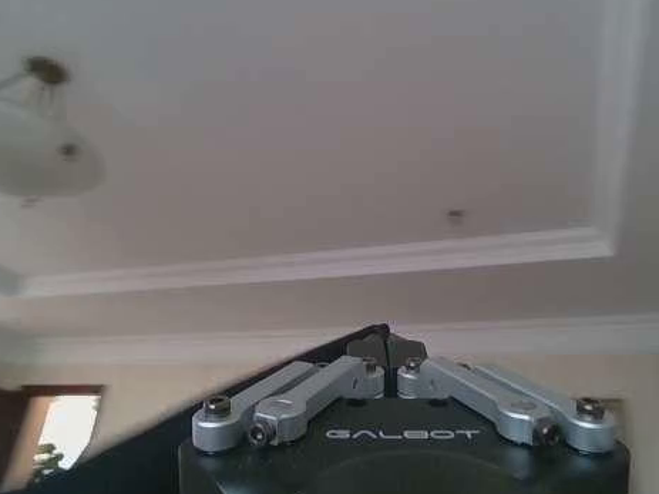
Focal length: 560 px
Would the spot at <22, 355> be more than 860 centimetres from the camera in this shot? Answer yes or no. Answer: no
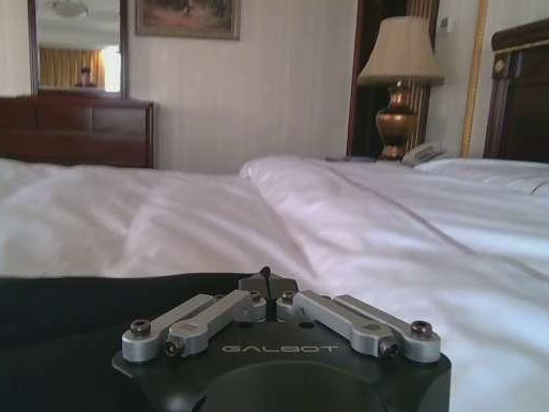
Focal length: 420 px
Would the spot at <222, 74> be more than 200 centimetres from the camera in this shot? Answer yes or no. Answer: yes
